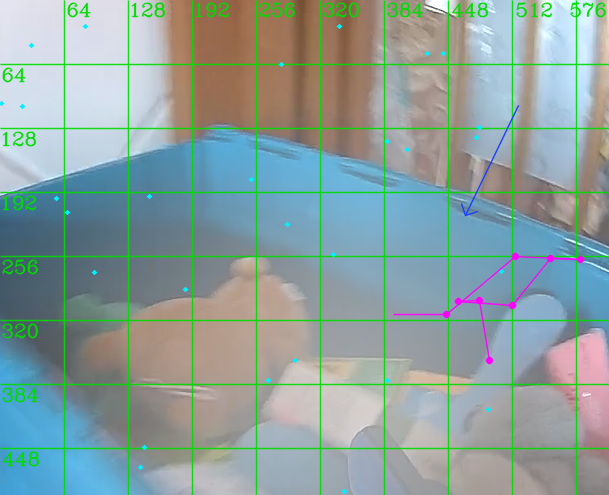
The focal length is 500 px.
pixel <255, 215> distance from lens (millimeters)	552
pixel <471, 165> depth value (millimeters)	1467
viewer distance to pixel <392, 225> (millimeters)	463
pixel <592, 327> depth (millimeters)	366
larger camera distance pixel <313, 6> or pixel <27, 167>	pixel <313, 6>
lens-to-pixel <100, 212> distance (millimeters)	464
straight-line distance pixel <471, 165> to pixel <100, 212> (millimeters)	1254
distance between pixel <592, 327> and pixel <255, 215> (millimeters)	365
